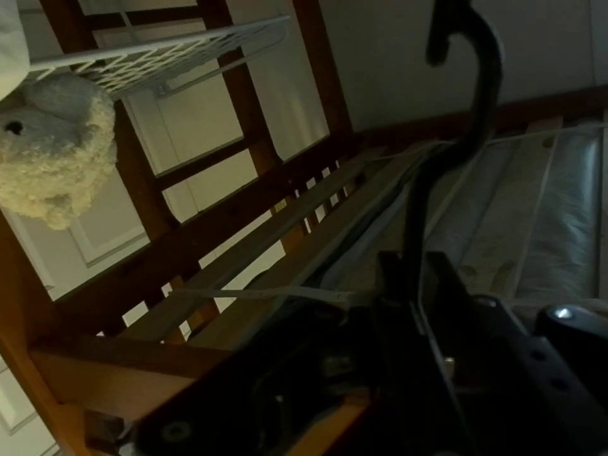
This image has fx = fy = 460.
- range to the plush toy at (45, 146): 11.6 in
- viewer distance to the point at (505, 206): 28.1 in
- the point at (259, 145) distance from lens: 45.7 in
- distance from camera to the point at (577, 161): 31.5 in
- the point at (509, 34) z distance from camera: 44.1 in
